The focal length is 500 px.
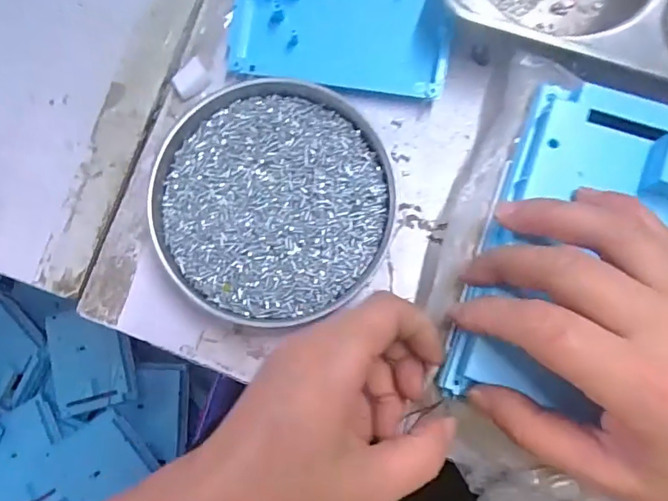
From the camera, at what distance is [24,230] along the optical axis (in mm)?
288

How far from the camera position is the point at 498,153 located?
269 millimetres

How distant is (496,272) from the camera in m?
0.217

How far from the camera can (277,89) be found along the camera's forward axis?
0.290m

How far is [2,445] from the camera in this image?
2.345ft

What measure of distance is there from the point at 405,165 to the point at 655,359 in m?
0.166

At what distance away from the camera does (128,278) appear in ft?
0.958

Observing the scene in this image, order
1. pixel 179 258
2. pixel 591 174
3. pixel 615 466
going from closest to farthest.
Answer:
pixel 615 466, pixel 591 174, pixel 179 258

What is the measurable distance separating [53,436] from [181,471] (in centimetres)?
65.3

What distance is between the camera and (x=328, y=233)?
28.9 cm

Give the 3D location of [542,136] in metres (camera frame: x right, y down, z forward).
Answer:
(0.098, -0.054, 0.246)

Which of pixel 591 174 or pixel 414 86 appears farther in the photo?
pixel 414 86

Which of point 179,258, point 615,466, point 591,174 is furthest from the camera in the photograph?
point 179,258

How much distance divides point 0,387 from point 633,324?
88.8 cm

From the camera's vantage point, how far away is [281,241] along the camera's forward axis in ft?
0.937

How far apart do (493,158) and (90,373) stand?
686mm

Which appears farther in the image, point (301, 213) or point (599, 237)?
point (301, 213)

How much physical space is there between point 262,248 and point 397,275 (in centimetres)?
8.0

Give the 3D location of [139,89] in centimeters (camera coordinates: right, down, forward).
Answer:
(-12.0, -9.9, 30.0)

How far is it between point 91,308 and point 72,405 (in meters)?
0.554

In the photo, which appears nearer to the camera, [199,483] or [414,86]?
[199,483]

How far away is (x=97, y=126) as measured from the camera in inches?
11.65

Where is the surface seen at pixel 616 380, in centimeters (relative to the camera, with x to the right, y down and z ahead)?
(9.5, 4.4, 17.8)
